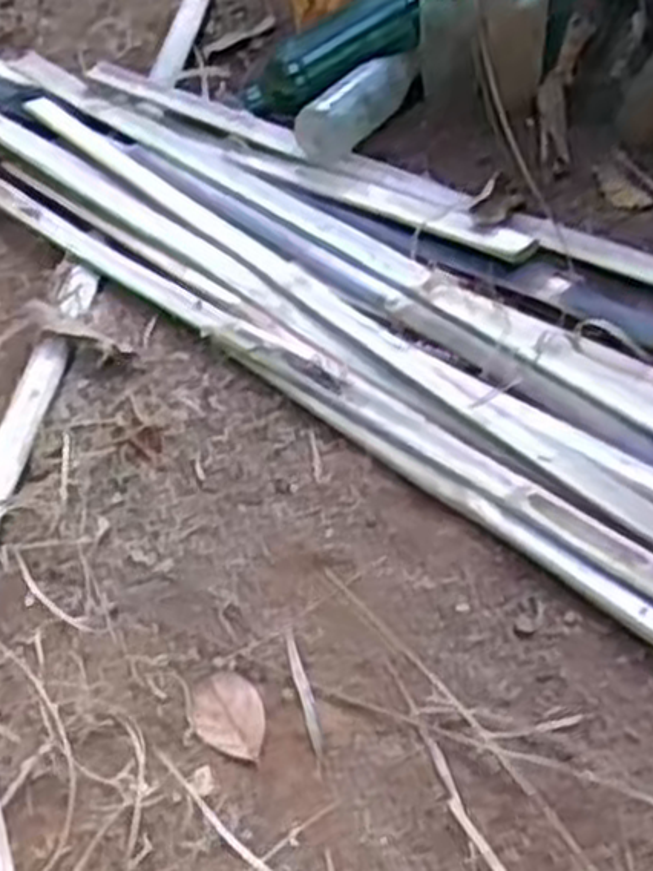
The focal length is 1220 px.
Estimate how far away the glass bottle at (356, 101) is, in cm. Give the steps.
Endpoints: (301, 147), (417, 59)
Physical size ≈ 15.1 cm
Size in the image = √((417 − 301)² + (147 − 59)²) = 146 px
Distance from the camera = focal length × physical size ÷ size in the image = 1220 × 15.1 ÷ 146 = 126.2 cm
